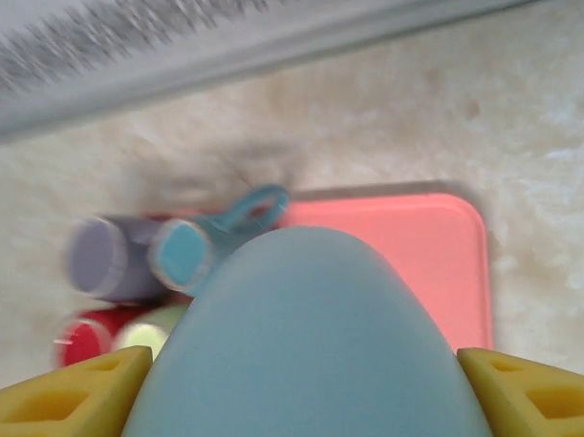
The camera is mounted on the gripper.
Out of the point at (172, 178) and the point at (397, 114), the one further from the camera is the point at (172, 178).
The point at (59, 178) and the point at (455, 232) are 495 mm apart.
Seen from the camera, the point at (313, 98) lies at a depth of 377 mm.
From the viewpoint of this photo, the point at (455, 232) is 304 mm away.
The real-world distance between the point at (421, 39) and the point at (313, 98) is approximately 112 mm.
